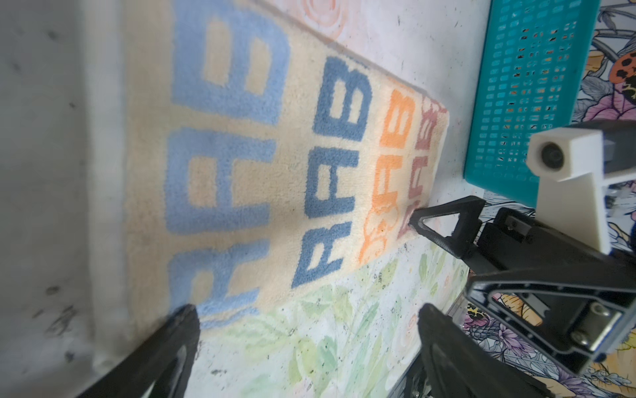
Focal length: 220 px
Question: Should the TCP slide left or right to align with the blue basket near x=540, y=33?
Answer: right

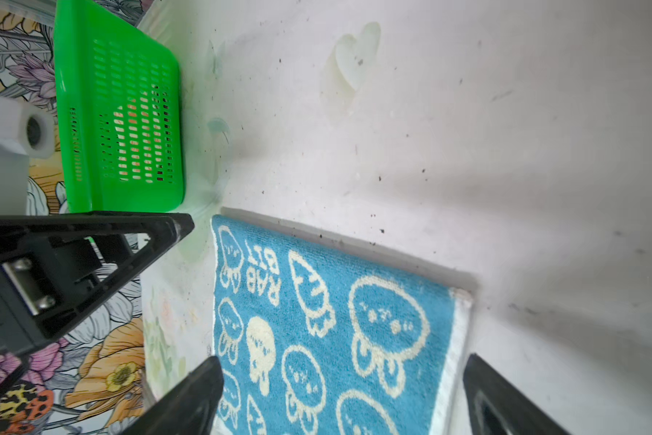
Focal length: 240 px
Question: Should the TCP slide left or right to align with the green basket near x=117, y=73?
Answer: left

